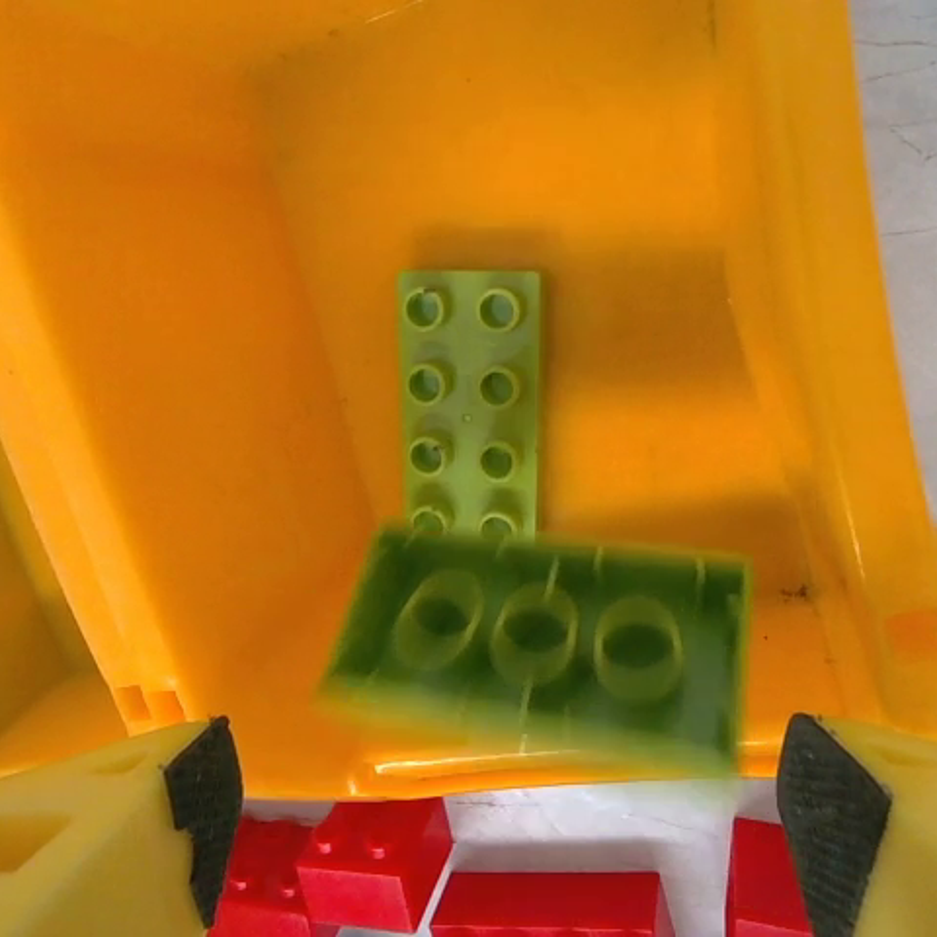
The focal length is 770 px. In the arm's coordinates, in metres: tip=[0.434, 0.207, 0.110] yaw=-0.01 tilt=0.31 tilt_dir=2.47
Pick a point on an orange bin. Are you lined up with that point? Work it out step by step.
Orange bin: pixel (816, 293)
Going straight down, the gripper lands at: (603, 519)
Offset right in the image ≈ 0.032 m
Offset up in the image ≈ 0.054 m
Image right, in the arm's axes = (cos(yaw), sin(yaw)) = (cos(-0.01), sin(-0.01)) = (1.000, -0.010)
Image up, in the arm's axes = (-sin(yaw), cos(yaw)) = (0.010, 1.000)
Move = offset right * image right + offset up * image up = 0.032 * (1.000, -0.010) + 0.054 * (0.010, 1.000) = (0.033, 0.054) m
Goal = tip + move = (0.434, 0.207) + (0.033, 0.054) = (0.467, 0.261) m
Length of the move = sqrt(0.033^2 + 0.054^2) = 0.063 m
Lined up (within 0.02 m)? 0.063 >= 0.02, so no
